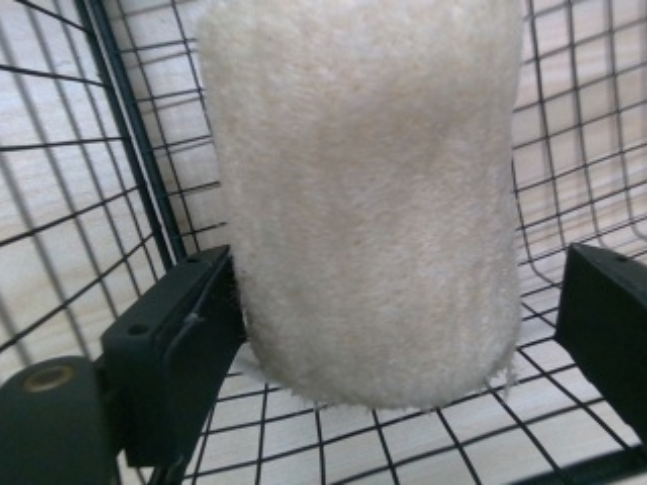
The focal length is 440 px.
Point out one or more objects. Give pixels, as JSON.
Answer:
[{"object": "cream fuzzy roll", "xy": [364, 203]}]

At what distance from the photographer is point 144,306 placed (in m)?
0.073

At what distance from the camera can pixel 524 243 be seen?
14.8cm

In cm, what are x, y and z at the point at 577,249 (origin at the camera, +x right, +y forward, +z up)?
(5.3, 8.8, -0.1)

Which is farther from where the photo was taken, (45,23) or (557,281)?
(557,281)

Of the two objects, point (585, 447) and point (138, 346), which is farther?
point (585, 447)

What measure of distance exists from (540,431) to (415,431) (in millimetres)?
53

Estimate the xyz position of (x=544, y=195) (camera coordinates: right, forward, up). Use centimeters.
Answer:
(7.6, 14.4, 1.6)

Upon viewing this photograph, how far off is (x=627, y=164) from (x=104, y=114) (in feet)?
0.550

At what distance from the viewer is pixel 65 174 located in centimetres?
13.2

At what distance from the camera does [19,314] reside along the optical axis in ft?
0.464

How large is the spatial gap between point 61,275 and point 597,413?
7.89 inches

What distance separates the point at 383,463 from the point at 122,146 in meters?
0.143

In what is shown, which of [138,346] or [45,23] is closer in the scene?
[138,346]

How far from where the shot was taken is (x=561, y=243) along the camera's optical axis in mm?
149

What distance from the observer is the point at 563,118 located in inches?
5.45

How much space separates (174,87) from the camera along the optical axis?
127 millimetres

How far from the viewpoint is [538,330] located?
0.157 meters
